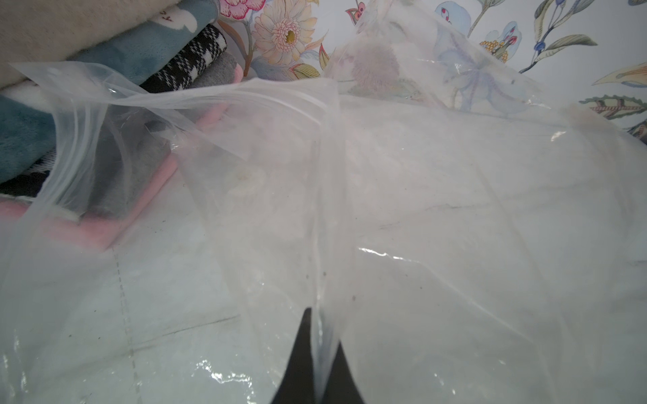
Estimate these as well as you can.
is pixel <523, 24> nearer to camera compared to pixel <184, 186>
no
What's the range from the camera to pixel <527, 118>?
~380 mm
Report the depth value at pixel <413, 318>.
~194 mm
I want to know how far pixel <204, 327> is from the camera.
~188 mm
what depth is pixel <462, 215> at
~260 mm
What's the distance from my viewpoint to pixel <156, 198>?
~274 mm
